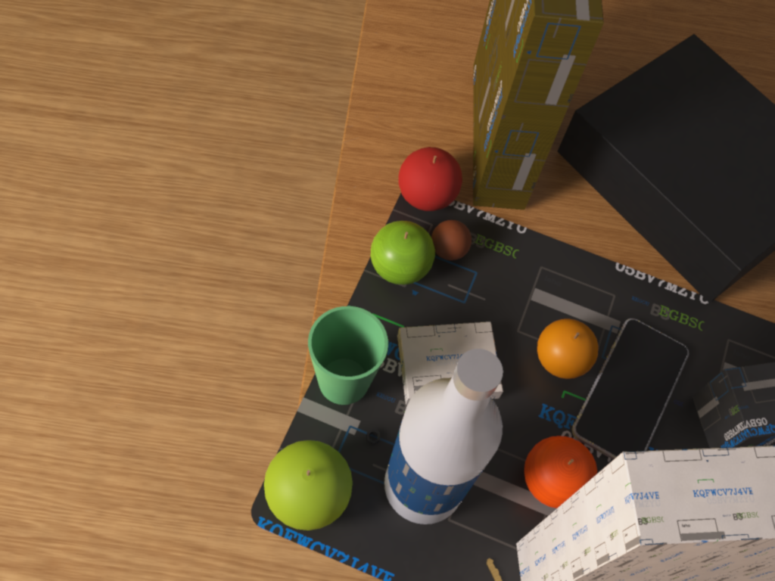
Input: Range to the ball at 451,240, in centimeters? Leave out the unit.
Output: 91.0
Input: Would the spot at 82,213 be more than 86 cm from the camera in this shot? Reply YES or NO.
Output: YES
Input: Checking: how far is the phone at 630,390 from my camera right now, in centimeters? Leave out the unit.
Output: 88.6
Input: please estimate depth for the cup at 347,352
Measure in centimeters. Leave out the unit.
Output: 87.0
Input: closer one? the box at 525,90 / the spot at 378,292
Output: box at 525,90
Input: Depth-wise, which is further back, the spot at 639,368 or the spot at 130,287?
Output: spot at 130,287
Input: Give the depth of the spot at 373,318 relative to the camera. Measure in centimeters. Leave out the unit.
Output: 79.9
